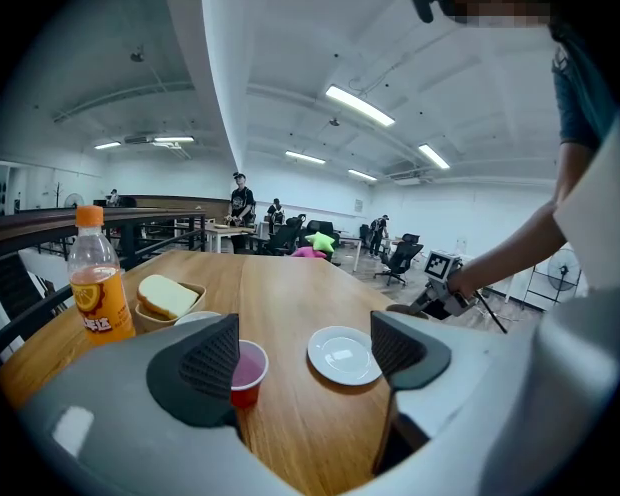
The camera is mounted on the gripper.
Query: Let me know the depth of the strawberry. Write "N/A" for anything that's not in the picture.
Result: N/A
Query: What's the range from the camera to the cup? Write "N/A" for anything that's not in the picture.
Result: roughly 0.17 m
